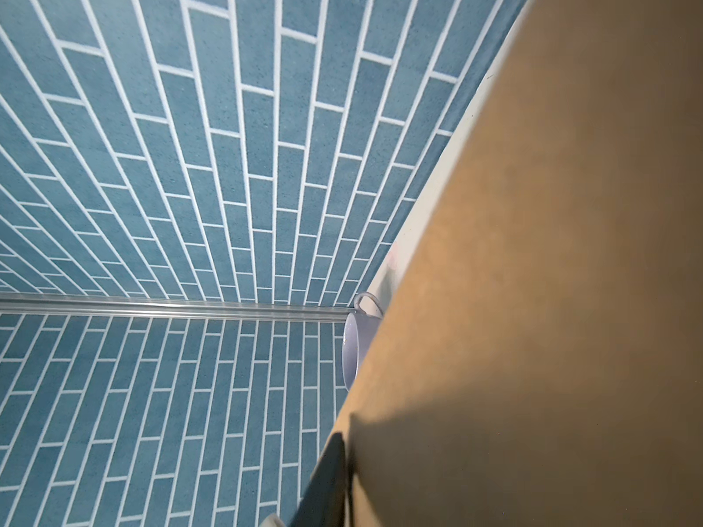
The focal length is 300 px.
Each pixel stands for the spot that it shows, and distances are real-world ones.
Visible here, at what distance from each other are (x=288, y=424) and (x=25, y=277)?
0.63m

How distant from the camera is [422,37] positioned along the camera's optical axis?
317 mm

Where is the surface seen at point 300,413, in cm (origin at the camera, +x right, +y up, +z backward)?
(-12.4, -34.6, -72.8)

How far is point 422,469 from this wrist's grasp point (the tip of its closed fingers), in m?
0.03

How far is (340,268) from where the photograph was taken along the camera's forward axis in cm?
68.0

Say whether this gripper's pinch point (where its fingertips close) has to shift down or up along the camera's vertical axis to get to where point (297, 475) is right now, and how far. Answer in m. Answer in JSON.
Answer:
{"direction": "down", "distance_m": 0.395}

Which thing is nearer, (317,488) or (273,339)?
(317,488)

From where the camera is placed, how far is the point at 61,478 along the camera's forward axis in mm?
586

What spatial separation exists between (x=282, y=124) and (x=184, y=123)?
121mm

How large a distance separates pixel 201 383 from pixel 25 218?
42.9cm

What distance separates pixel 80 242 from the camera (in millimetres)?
572

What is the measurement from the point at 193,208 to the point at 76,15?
9.80 inches

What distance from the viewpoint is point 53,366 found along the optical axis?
675mm

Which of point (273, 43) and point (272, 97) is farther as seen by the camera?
point (272, 97)

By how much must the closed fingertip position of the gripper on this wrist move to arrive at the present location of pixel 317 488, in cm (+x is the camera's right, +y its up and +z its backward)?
(-1.4, 0.4, 2.4)

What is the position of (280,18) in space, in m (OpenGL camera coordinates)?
(-0.069, 0.224, -0.302)

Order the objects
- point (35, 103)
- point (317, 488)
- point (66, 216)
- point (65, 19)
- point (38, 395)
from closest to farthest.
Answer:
point (317, 488), point (65, 19), point (35, 103), point (66, 216), point (38, 395)

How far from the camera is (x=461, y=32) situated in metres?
0.32

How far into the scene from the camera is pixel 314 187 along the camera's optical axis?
48.0cm

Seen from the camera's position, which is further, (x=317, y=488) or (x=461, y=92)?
(x=461, y=92)

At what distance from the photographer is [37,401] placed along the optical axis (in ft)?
2.09

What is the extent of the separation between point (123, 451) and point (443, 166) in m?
0.80

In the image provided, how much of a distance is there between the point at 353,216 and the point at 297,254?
16.0 cm

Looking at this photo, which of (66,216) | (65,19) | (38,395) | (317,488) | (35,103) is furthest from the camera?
(38,395)

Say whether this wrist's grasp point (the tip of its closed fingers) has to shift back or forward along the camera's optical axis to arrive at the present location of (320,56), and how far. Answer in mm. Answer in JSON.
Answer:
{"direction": "forward", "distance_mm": 236}

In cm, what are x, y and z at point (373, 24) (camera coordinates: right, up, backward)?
(2.3, 22.6, -30.7)

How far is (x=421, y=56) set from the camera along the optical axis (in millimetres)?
331
